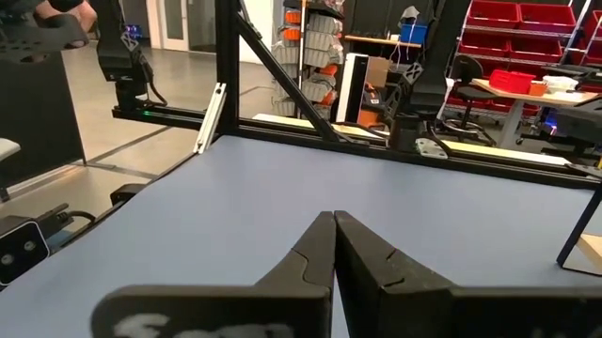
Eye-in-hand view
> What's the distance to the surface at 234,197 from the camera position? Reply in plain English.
In this image, the depth of the surface at 234,197 is roughly 0.41 meters.
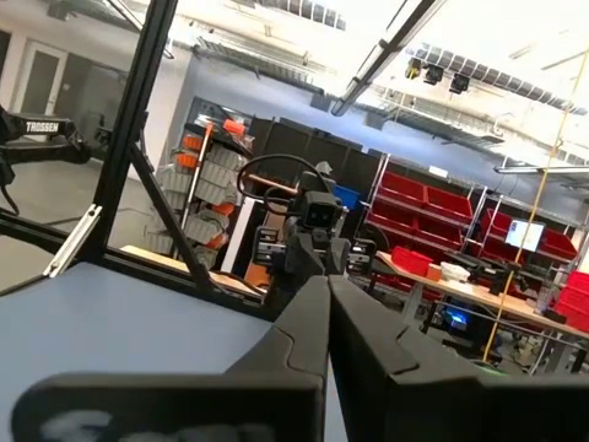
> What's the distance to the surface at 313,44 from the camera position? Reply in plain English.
In this image, the depth of the surface at 313,44 is roughly 3.82 meters.
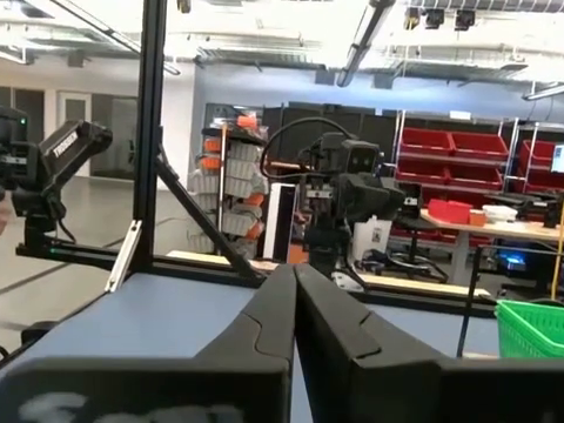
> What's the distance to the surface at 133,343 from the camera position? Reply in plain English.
In this image, the depth of the surface at 133,343 is roughly 0.48 meters.
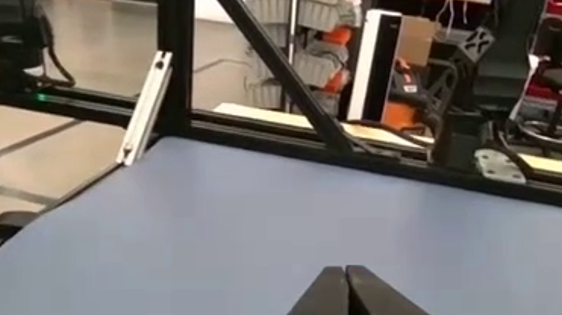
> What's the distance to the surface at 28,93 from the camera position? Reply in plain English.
In this image, the depth of the surface at 28,93 is roughly 0.67 meters.
